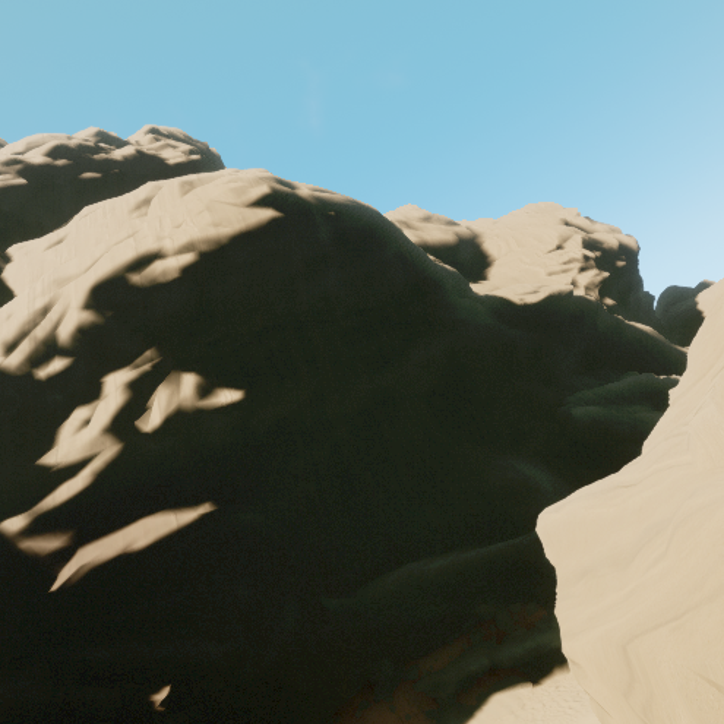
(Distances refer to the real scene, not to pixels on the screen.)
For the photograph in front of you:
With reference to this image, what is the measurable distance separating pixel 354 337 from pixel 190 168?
36.2m

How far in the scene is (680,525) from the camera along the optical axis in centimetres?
781

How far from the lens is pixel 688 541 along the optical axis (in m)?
7.39

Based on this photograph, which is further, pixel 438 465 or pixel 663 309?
pixel 663 309

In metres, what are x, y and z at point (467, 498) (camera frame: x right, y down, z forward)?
(6.45, 8.40, 30.03)

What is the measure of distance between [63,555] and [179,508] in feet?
17.6

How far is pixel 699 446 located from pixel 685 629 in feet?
15.2

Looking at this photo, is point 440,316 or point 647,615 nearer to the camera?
point 647,615

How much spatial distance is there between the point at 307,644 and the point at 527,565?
1513cm

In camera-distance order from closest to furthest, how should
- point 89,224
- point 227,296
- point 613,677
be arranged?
point 613,677 → point 227,296 → point 89,224

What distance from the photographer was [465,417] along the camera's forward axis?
3670 cm

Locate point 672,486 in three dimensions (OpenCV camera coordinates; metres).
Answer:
(6.31, 2.52, 10.14)

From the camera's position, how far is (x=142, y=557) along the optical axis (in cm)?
2226

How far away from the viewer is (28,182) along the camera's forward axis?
139 ft

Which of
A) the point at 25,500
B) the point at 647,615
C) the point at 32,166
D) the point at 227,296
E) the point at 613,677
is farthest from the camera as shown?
the point at 32,166

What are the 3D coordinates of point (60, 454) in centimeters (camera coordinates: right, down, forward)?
(-1600, 485, 2405)

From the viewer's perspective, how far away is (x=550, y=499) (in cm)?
3223

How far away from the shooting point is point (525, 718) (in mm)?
21569

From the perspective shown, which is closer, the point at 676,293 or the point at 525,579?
the point at 525,579

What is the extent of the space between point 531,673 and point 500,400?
19921mm

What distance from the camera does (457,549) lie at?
28.4 m

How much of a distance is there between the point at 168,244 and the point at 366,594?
23975 mm

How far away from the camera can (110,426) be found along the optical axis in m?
25.1
